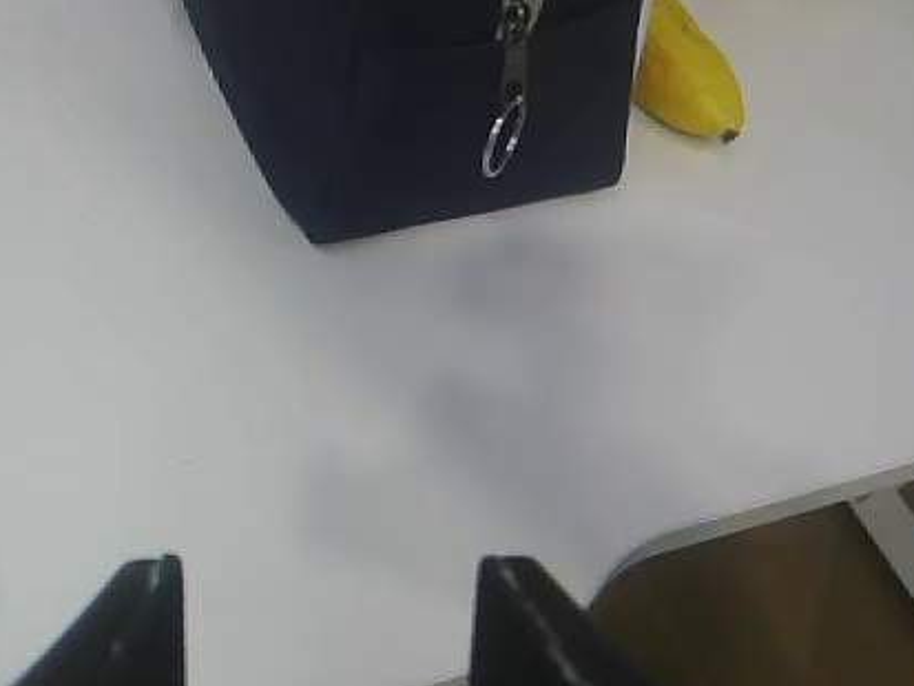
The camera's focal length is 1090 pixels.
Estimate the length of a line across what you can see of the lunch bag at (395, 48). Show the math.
Physical size: about 18.1 cm
Edges: (204, 48), (634, 48)
Apparent size = 634 - 204 = 430 px
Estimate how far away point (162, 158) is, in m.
0.462
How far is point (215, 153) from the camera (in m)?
0.466
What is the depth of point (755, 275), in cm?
43.9
